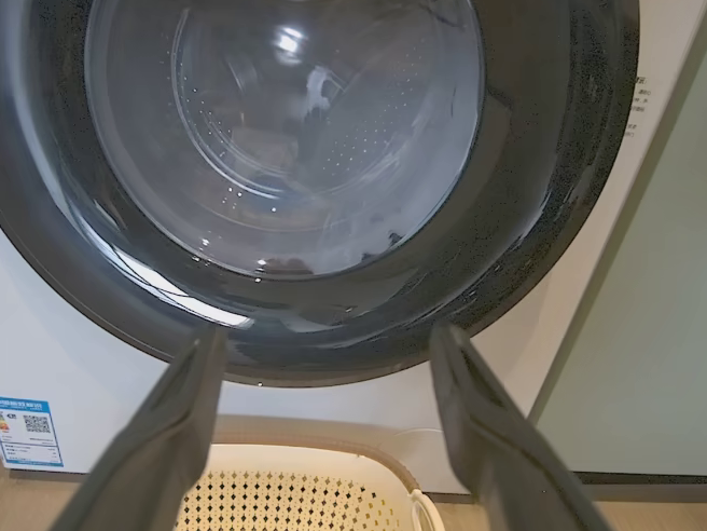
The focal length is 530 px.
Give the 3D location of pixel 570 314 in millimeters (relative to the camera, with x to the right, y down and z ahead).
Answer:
(206, 47, 508)

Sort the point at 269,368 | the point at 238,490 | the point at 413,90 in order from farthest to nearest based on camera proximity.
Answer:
the point at 238,490, the point at 269,368, the point at 413,90

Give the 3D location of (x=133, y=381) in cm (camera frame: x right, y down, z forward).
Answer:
(-22.3, 11.8, 52.5)

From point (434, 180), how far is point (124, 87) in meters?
0.250

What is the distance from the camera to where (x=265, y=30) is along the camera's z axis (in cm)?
38.2

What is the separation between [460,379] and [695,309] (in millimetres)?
536

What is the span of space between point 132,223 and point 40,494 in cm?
40.3

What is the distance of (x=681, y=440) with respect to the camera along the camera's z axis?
62.6 cm

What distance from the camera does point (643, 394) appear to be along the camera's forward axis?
1.888ft

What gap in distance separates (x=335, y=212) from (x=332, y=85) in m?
0.102

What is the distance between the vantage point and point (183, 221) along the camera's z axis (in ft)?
1.486

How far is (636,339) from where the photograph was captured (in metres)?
0.533

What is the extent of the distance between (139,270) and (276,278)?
11.5 cm

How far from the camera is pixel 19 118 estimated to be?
14.20 inches

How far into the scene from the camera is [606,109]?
14.25 inches

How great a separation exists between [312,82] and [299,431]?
36.5 cm

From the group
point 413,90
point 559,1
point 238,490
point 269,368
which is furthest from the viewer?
point 238,490

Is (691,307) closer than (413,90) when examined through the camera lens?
No

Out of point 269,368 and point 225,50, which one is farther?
point 269,368

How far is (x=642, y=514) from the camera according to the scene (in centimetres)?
70.4

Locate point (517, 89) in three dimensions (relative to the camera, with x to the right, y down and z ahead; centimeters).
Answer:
(11.4, -12.2, 36.9)

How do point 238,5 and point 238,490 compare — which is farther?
point 238,490

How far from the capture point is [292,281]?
0.459m
